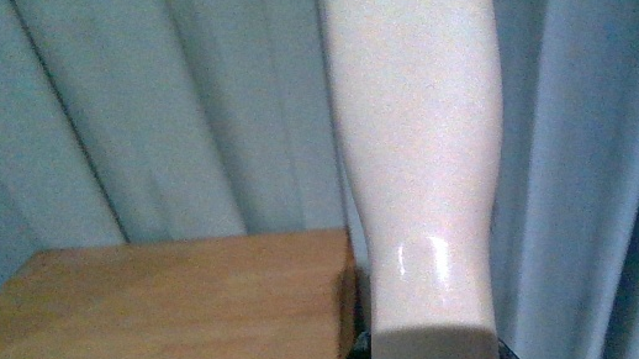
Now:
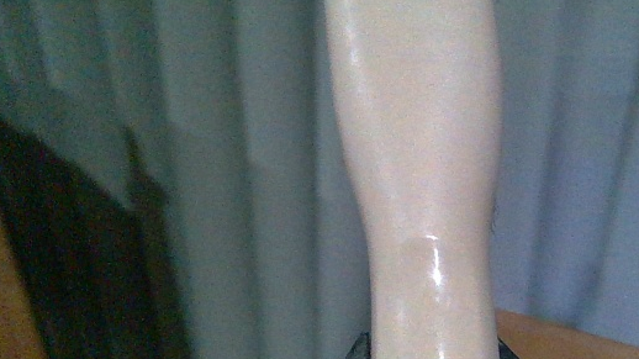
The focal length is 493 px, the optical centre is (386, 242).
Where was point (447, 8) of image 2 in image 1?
moved
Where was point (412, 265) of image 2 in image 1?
moved
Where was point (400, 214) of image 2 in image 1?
moved
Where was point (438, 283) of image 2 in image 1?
moved
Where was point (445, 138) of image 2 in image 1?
moved
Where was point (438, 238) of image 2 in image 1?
moved
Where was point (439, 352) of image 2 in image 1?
moved
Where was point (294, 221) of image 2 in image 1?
hidden
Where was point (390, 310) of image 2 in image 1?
moved
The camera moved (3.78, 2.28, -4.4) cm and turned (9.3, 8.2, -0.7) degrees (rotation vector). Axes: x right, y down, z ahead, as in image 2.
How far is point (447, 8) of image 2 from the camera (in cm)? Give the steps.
In image 1: it moved, so can't triangulate
Depth by eye ≈ 9.6 cm
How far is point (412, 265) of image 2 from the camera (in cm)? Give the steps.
In image 1: it moved, so can't triangulate
Depth by eye ≈ 8.4 cm
